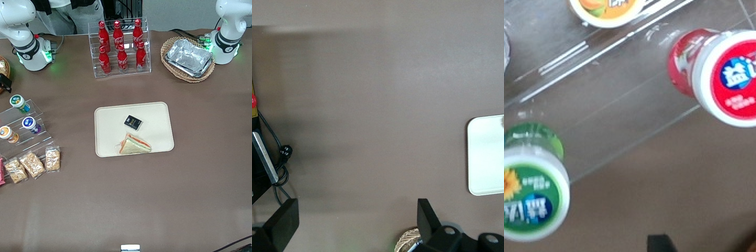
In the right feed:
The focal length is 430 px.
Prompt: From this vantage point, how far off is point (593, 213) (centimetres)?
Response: 50.4 centimetres

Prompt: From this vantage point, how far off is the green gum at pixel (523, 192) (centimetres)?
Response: 24.0 centimetres

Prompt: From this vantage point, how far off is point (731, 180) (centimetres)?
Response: 52.2 centimetres

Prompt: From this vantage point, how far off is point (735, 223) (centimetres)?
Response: 53.7 centimetres

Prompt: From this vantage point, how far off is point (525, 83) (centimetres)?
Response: 43.4 centimetres

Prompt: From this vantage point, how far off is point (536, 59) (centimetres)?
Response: 43.4 centimetres

